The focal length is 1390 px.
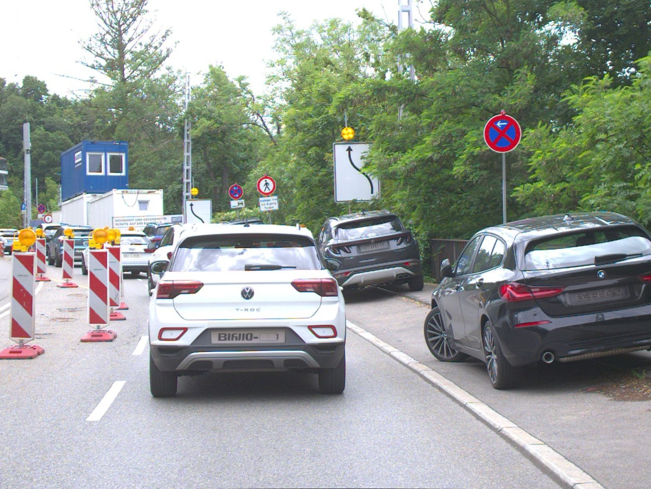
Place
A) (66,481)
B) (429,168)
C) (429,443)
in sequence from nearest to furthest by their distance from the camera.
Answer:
(66,481) < (429,443) < (429,168)

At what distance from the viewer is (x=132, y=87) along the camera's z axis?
75893 mm

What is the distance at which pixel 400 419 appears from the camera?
36.4 feet

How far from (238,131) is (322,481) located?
64.2 metres

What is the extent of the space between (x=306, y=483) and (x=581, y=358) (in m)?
4.15

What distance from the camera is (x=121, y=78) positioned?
7604 cm

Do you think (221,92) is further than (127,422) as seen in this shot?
Yes

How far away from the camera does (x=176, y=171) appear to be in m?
74.8

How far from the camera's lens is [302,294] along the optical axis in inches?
460

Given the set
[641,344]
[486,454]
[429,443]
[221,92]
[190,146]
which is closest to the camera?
[486,454]

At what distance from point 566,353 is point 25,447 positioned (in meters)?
4.65

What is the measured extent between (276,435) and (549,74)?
21.3 m

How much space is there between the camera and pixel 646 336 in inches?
461

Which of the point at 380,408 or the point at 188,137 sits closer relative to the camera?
the point at 380,408

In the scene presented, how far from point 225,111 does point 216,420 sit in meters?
60.6

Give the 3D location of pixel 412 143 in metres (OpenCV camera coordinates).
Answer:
(1.91, -2.21, 30.63)

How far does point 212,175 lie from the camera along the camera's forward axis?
7236 centimetres

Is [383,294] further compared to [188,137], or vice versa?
[188,137]

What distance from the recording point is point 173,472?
346 inches

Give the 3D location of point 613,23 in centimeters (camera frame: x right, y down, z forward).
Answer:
(628, -479, 3033)

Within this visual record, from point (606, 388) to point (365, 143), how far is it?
25.8 m

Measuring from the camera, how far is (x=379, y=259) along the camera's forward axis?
26.1 m

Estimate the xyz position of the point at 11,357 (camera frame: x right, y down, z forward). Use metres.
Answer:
(-3.73, 1.33, 16.55)
